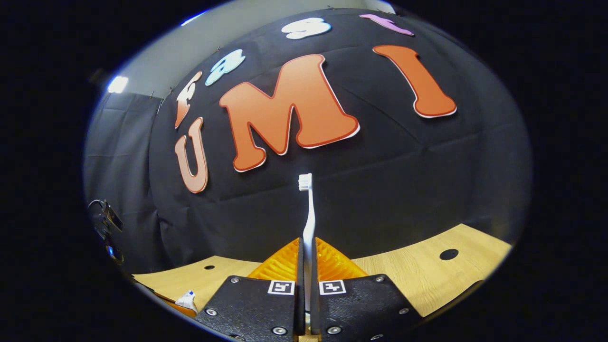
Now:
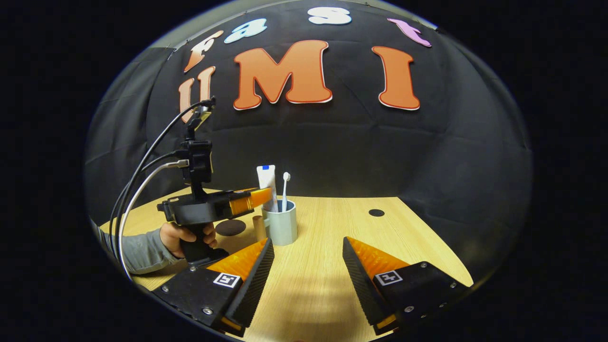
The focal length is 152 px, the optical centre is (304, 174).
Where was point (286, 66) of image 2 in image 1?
[284, 97]
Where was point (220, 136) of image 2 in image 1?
[231, 204]
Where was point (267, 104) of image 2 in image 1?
[275, 157]
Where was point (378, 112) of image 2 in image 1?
[422, 129]
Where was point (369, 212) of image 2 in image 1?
[440, 256]
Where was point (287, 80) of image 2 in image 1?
[292, 117]
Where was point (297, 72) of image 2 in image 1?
[301, 102]
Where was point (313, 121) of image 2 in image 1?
[346, 166]
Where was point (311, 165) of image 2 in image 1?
[358, 225]
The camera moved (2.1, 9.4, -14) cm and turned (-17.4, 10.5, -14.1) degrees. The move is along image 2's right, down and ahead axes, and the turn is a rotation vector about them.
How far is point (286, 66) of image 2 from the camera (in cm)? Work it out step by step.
In image 1: (284, 97)
Lens distortion: too large to triangulate
Estimated depth ≈ 39.5 cm
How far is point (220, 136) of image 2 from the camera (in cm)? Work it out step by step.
In image 1: (231, 204)
Lens distortion: too large to triangulate
Estimated depth ≈ 57.0 cm
